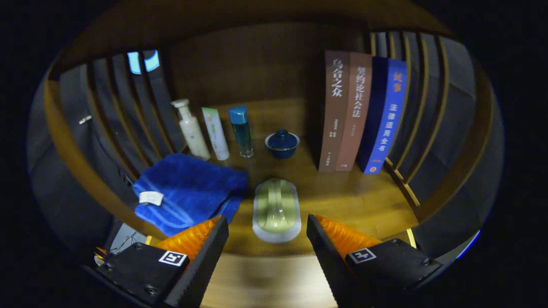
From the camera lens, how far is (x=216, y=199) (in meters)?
0.234

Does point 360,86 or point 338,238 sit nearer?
point 338,238

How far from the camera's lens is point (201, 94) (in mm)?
387

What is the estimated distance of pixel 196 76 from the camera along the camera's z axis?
35.1cm

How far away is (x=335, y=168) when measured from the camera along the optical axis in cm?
32.4

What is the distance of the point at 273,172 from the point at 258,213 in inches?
5.06

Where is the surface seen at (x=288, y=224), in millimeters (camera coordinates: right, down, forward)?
(21, 114, 212)

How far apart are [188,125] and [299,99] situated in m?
0.281

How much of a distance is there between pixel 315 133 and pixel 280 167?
17.3 cm

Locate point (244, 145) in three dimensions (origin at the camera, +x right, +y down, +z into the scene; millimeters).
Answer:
(-70, -22, 382)

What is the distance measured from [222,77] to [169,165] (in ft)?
0.889

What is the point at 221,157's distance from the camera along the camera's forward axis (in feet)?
1.305

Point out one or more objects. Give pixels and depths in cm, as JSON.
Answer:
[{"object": "small blue lidded cup", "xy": [282, 143], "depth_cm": 35.0}, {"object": "wooden countertop", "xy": [345, 196], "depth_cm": 27.4}, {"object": "soap dish", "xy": [277, 210], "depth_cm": 21.5}, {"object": "folded blue towel", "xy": [188, 191], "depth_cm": 23.4}]

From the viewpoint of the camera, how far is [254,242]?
0.217 m

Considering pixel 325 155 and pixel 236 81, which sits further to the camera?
pixel 236 81

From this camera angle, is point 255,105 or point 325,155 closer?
point 325,155

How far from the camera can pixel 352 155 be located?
0.295m

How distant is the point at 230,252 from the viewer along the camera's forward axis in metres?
0.201
